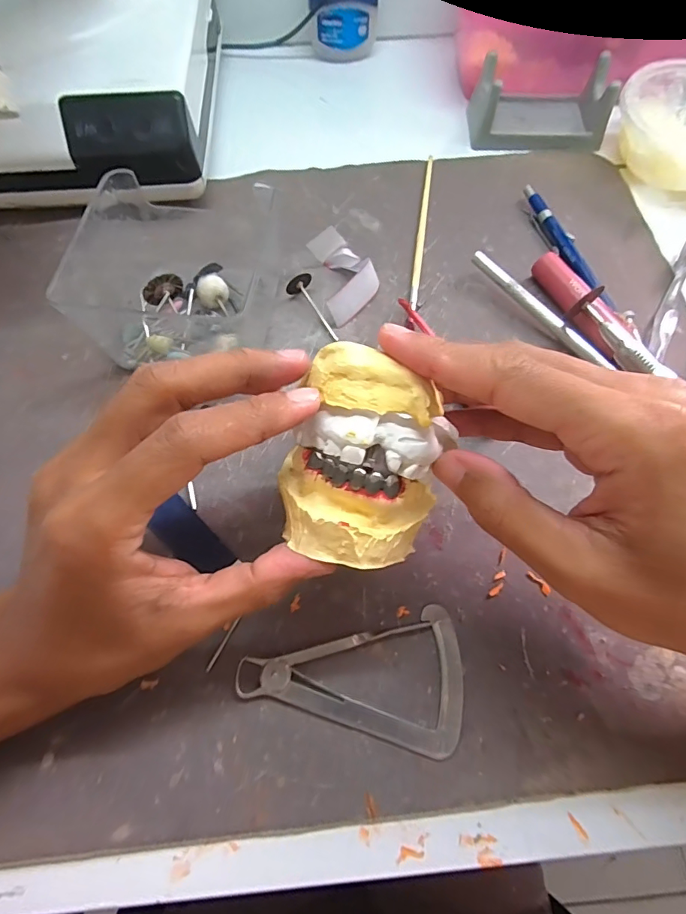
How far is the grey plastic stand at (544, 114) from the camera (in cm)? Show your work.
Edges: (468, 100), (617, 100)
Actual size: about 11.2 cm
Apparent size = 617 - 468 = 149 px
Focal length: about 460 px
Depth = focal length * actual size / apparent size = 460 * 11.2 / 149 = 34.6 cm
